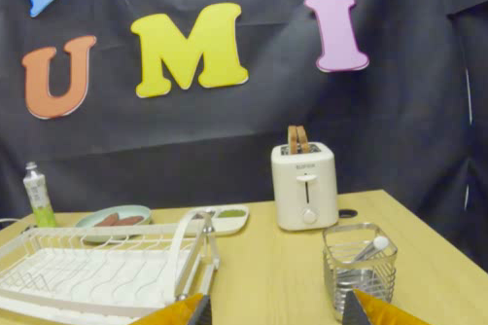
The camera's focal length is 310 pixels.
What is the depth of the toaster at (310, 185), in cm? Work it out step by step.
Physical size ≈ 11.8 cm
Edges: (273, 189), (336, 183)
Size in the image = √((336 − 273)² + (189 − 183)²) = 63 px
Distance = focal length × physical size / size in the image = 310 × 11.8 / 63 = 58.1 cm
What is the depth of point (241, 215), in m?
0.698
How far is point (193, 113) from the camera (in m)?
0.872
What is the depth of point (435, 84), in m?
0.885
